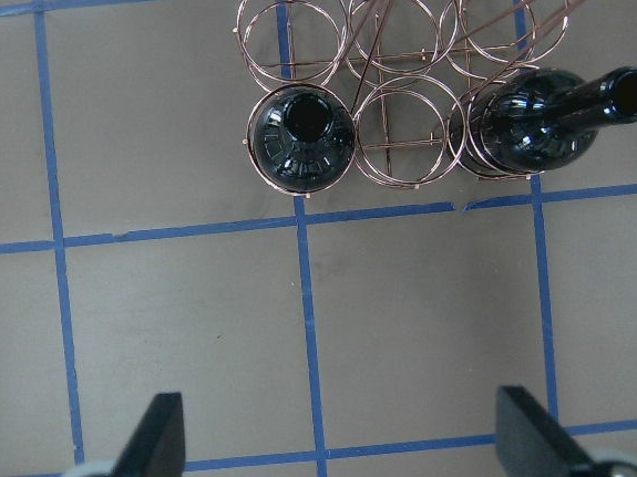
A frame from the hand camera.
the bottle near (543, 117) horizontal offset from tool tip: 0.147 meters right.
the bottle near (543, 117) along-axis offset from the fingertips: 0.183 meters.
